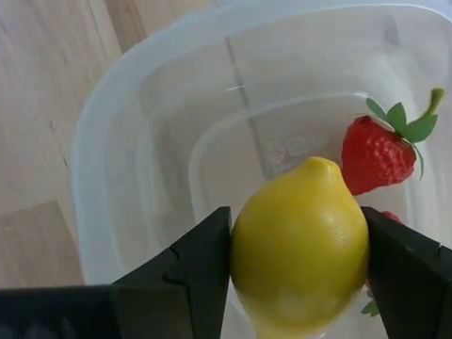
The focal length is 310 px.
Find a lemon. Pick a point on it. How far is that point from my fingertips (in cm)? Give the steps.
Where the fingertips would meet: pixel (302, 220), depth ≈ 10.9 cm
Lemon: pixel (298, 235), depth ≈ 8.1 cm
Forward = object depth − fingertip depth = 8.1 − 10.9 = -2.8 cm
Right of the fingertips ≈ -0.4 cm
Down from the fingertips ≈ -0.1 cm
Total distance = √(forward² + right² + down²) = √((-2.8)² + (-0.4)² + (-0.1)²) = 2.8 cm
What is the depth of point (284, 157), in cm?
14.9
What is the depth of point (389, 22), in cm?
15.5
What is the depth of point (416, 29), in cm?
15.9
